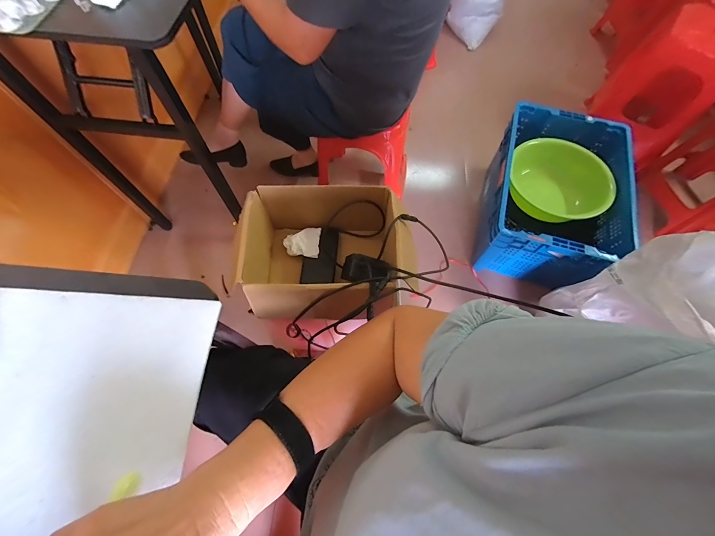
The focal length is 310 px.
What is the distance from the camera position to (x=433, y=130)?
1.949 meters

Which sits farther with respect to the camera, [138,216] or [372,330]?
[138,216]

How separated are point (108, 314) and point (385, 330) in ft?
0.955

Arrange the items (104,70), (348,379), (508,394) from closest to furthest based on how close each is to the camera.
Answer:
(508,394) < (348,379) < (104,70)

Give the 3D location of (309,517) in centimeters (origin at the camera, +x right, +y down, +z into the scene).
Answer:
(-5.6, 29.1, 35.5)

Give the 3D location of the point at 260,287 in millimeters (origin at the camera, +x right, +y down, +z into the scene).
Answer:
(-161, 33, 507)

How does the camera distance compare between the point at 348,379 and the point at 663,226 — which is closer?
the point at 348,379

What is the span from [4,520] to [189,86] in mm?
1660

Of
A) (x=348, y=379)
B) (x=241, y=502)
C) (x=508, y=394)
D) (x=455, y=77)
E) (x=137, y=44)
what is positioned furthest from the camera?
(x=455, y=77)

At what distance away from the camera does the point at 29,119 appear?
764 mm

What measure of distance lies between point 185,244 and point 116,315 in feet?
3.043

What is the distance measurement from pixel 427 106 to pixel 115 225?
5.685ft

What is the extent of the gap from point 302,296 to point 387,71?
0.518m

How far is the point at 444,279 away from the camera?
1144 millimetres

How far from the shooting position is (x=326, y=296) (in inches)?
20.62

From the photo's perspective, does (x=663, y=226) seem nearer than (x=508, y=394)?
No

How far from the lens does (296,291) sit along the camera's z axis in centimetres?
51.0

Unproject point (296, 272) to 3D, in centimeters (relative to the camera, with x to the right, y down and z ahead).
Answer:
(-13.3, 0.9, 67.4)

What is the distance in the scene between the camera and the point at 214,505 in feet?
0.723

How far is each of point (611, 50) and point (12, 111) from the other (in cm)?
263.7

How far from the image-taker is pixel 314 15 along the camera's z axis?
0.531 m

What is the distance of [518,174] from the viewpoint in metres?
1.096

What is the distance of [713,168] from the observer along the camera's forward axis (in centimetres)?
128.4
